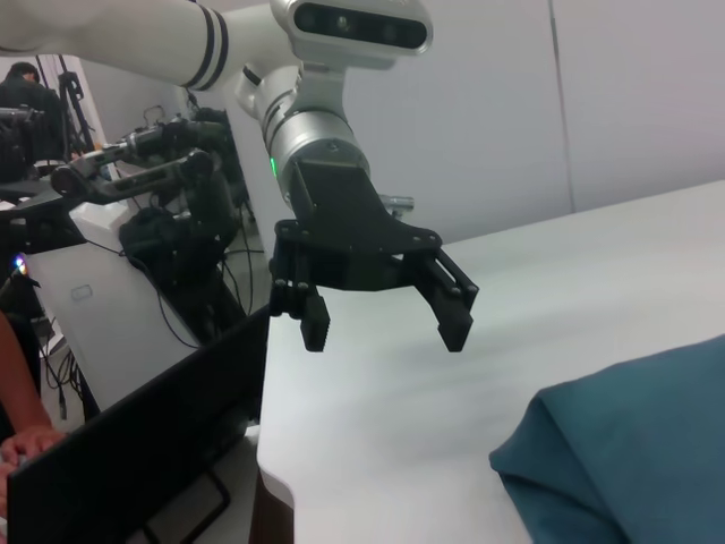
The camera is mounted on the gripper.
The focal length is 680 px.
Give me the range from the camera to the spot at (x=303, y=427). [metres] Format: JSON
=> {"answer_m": 0.460}
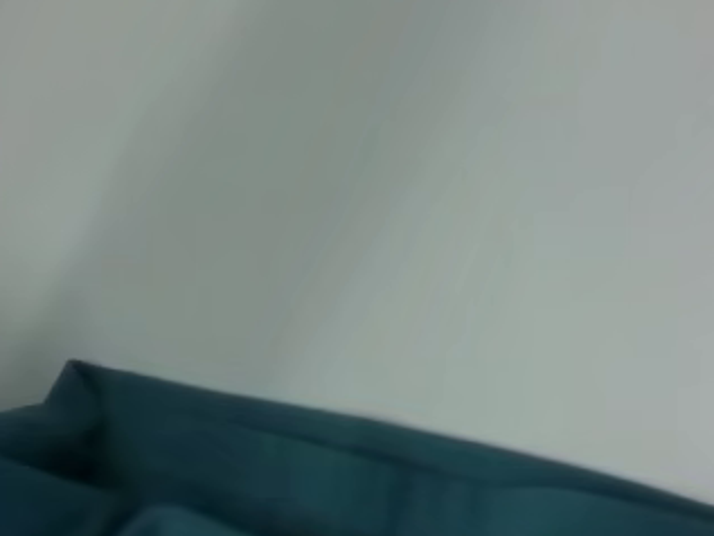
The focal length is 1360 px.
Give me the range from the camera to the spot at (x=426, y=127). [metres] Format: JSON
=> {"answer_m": 0.392}
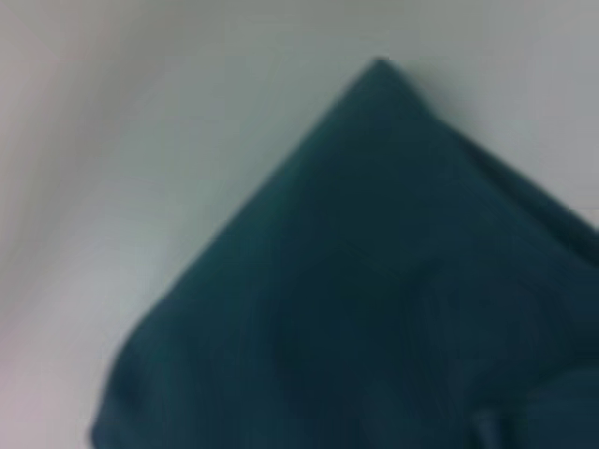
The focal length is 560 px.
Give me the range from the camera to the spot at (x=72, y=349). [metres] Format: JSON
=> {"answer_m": 0.284}
